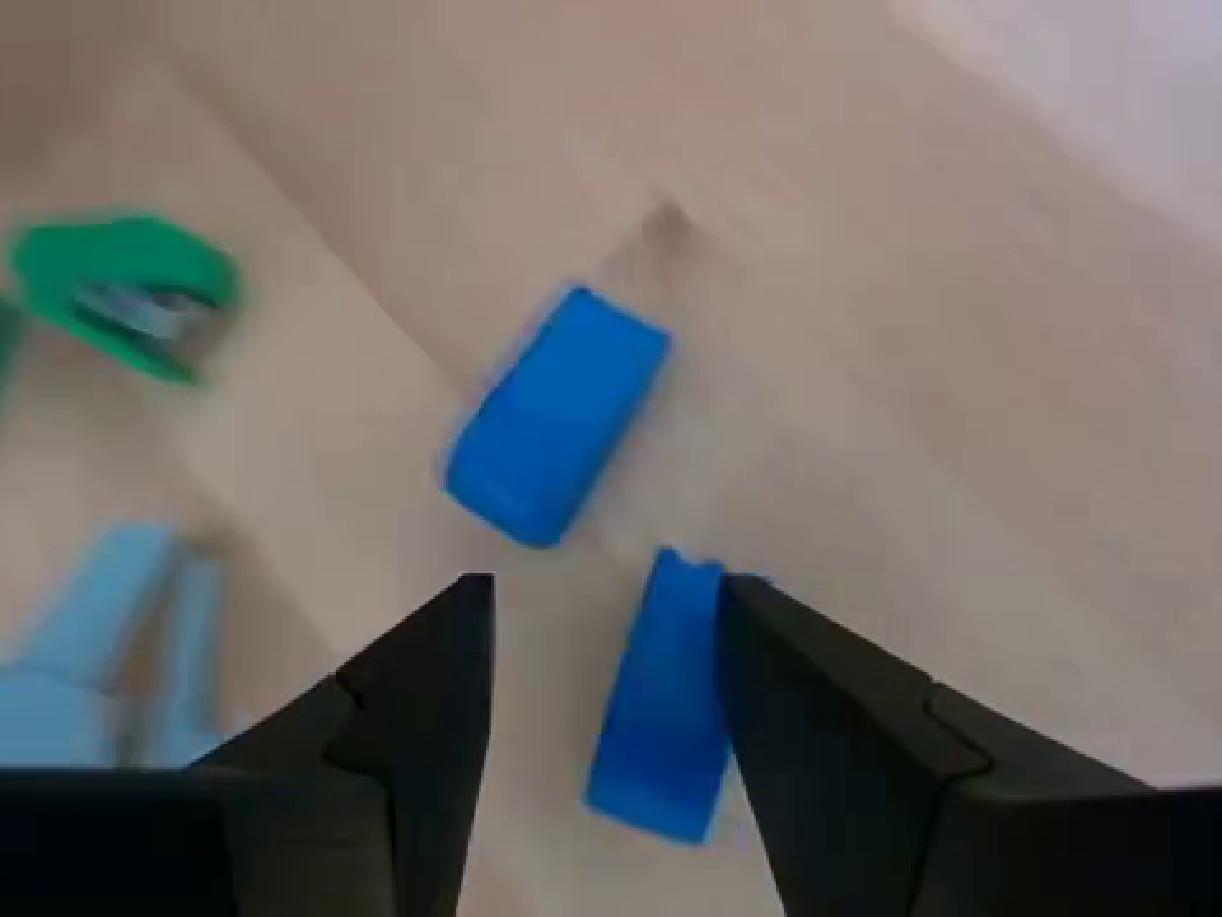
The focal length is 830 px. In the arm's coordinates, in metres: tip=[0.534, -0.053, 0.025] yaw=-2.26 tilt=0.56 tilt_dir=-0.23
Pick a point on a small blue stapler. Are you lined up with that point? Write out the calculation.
Small blue stapler: pixel (653, 701)
Going straight down, the gripper lands at: (631, 606)
Gap right in the picture: about 0.006 m
Gap up in the picture: about -0.012 m
Picture right, in the arm's axes = (cos(yaw), sin(yaw)) = (cos(-2.26), sin(-2.26)) = (-0.636, -0.772)
Picture up, in the arm's axes = (-sin(yaw), cos(yaw)) = (0.772, -0.636)
Move = gap right * picture right + gap up * picture up = 0.006 * (-0.636, -0.772) + (-0.012) * (0.772, -0.636) = (-0.013, 0.003) m
New position = tip + move = (0.534, -0.053) + (-0.013, 0.003) = (0.521, -0.050) m
Distance to move = sqrt((-0.013)^2 + 0.003^2) = 0.013 m
Lined up (within 0.02 m)? 0.013 < 0.02, so yes
